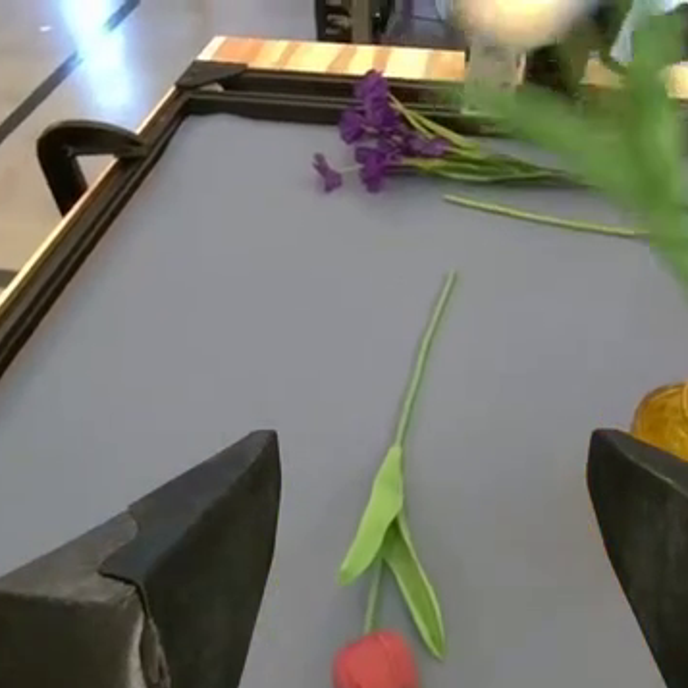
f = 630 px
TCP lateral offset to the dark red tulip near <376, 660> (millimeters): 11 left
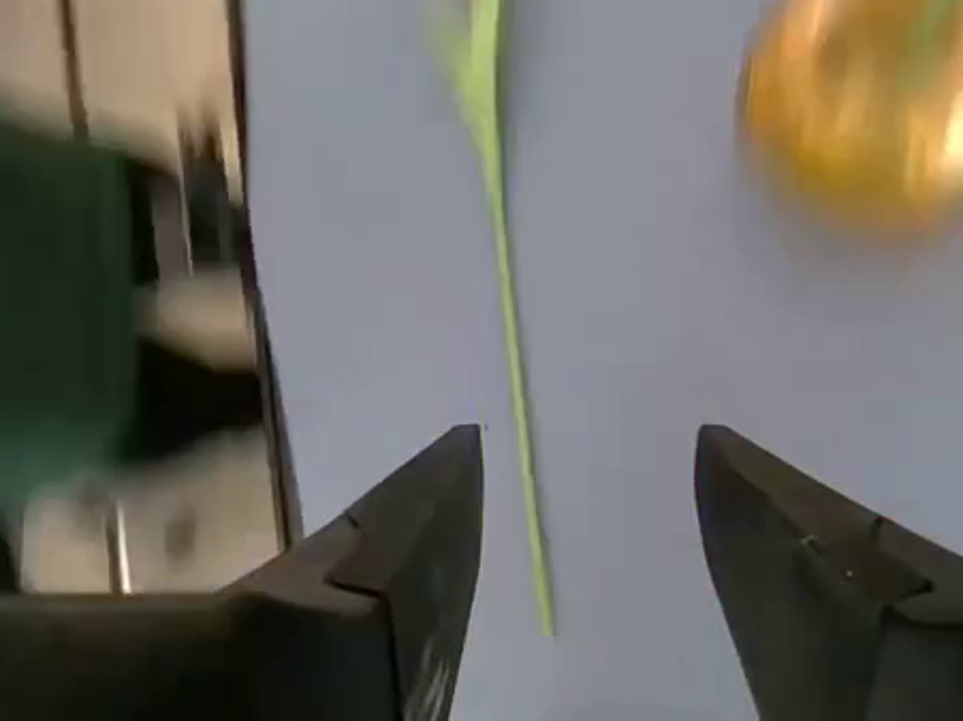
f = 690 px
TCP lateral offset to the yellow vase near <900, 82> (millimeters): 68 right
